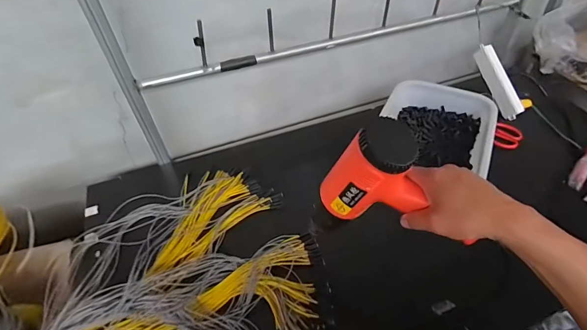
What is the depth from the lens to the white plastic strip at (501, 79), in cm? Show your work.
Edge pixels: (478, 47), (516, 116)
Real size across the view ≈ 20.6 cm
Size in the image = sqrt((516 - 478)^2 + (116 - 47)^2) = 79 px
Focal length ≈ 360 px
Depth = focal length * real size / size in the image = 360 * 20.6 / 79 = 93.9 cm
